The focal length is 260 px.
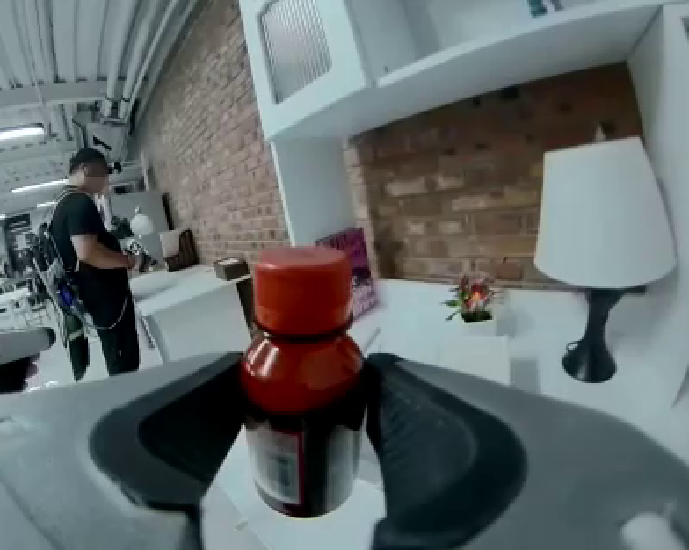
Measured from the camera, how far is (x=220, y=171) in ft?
4.392

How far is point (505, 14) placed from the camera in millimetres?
333

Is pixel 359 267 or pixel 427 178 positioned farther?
pixel 359 267

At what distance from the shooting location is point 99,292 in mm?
1052

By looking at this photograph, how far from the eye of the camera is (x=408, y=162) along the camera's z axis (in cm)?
67.3

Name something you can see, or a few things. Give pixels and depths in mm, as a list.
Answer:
- small dark-red bottle [301,389]: 89 mm

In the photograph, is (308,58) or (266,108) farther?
(266,108)

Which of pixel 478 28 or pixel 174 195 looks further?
pixel 174 195

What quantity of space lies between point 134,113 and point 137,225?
98.45 inches

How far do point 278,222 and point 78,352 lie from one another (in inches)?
51.68

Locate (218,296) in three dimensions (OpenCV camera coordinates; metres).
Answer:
(-0.682, 0.134, 1.364)

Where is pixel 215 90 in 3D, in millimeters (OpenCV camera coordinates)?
(-698, -999, 1108)

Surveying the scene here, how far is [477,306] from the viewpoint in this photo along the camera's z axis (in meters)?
0.507

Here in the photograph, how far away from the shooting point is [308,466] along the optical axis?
98 mm

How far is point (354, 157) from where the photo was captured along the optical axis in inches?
30.25

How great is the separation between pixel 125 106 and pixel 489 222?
326.9 cm

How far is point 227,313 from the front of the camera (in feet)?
4.641

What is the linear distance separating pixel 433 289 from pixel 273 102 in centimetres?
58.9
